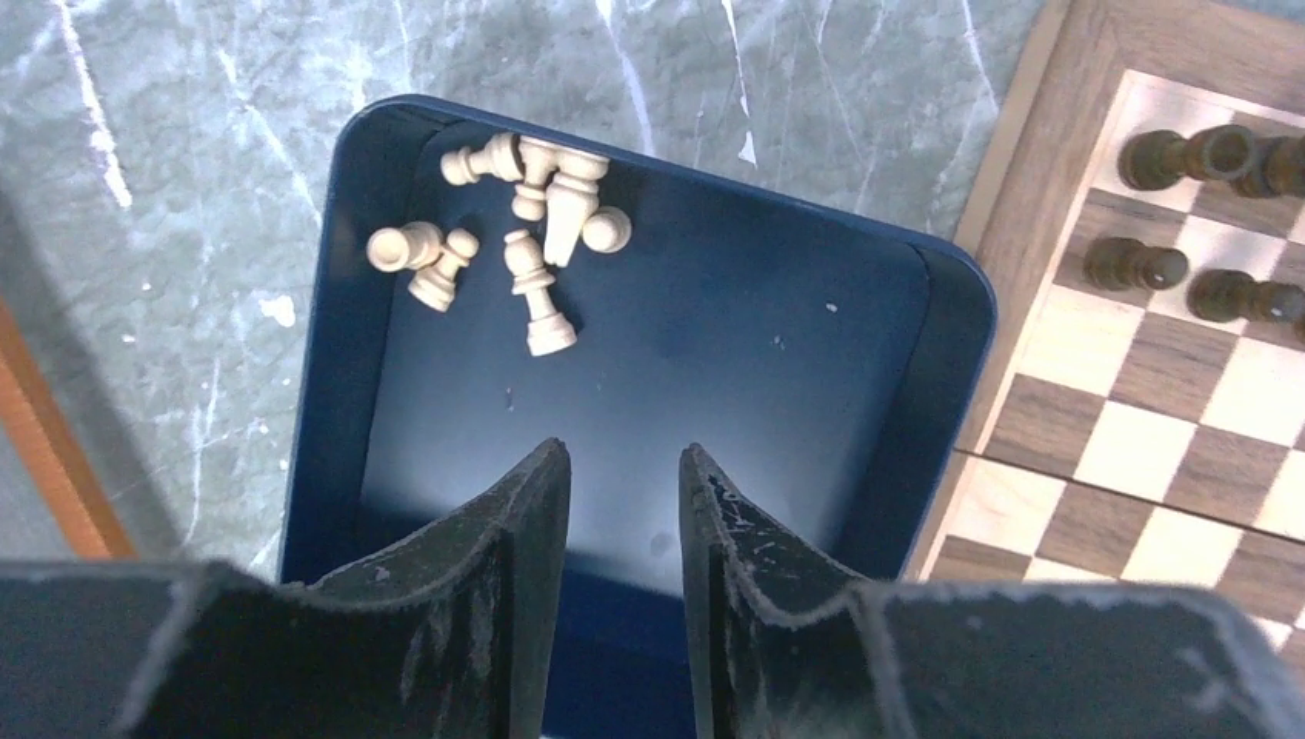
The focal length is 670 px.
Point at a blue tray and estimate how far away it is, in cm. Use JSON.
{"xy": [780, 319], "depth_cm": 23.4}
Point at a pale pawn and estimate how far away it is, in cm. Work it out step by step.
Position in the image: (433, 285)
Edges: (425, 304), (463, 230)
Size in pixels = sqrt((463 - 425)**2 + (304 - 230)**2) = 83 px
Actual size ~ 2.8 cm
Depth = focal length * actual size / size in pixels = 670 * 2.8 / 83 = 22.6 cm
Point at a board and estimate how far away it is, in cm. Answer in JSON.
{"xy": [1125, 476], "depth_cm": 21.6}
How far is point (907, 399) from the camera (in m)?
0.225
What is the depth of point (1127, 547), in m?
0.221
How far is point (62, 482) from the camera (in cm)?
24.1
